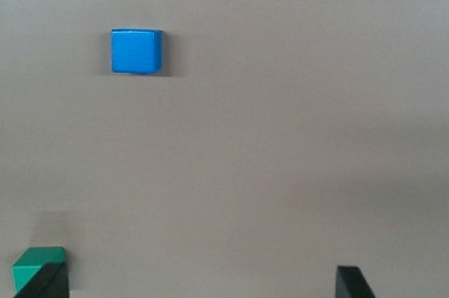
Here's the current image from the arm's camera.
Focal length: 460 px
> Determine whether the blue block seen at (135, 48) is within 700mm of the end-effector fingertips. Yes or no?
yes
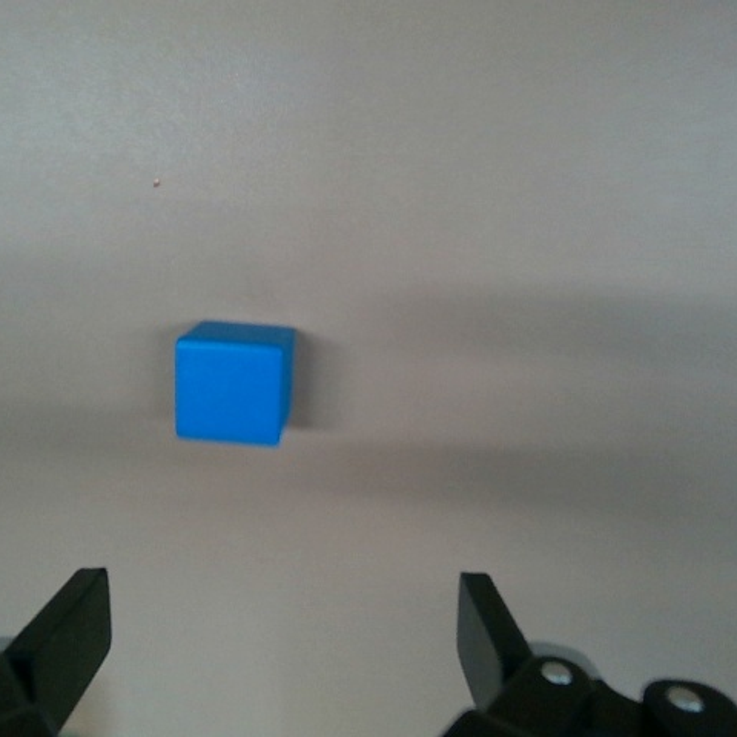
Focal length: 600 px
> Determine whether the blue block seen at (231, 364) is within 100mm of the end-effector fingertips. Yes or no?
no
